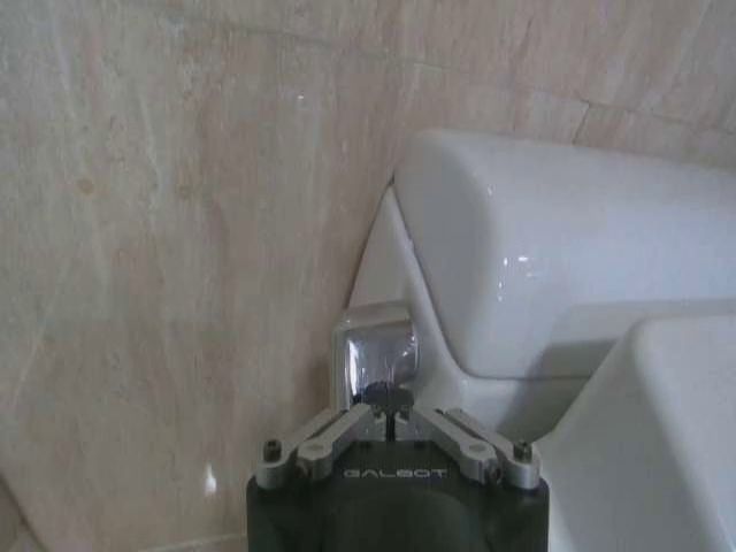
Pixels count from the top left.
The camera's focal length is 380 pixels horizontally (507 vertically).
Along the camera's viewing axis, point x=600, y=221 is 21.8 cm out.
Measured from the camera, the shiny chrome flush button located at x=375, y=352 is 23.2 cm away.
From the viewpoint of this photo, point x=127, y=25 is 24.1 cm away.
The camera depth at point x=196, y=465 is 44.8 cm.
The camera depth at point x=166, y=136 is 27.8 cm.
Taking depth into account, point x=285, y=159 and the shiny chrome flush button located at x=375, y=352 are 15.3 cm apart.
